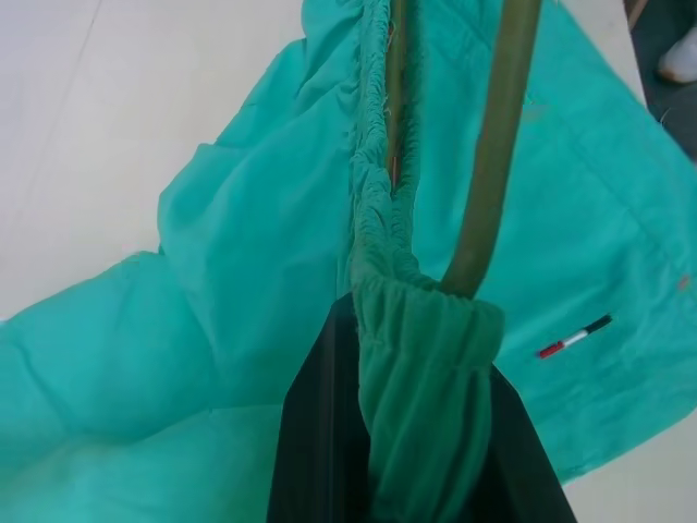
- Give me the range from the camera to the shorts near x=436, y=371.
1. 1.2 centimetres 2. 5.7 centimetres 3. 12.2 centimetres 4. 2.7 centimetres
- 2.
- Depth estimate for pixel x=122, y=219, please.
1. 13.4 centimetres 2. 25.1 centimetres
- 2.
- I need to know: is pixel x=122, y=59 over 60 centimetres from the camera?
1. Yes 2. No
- 2.
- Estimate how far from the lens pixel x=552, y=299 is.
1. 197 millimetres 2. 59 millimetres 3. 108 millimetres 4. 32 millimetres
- 1.
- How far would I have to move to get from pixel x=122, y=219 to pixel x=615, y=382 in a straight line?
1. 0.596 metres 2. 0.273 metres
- 2.
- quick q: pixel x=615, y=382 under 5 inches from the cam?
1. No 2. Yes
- 1.
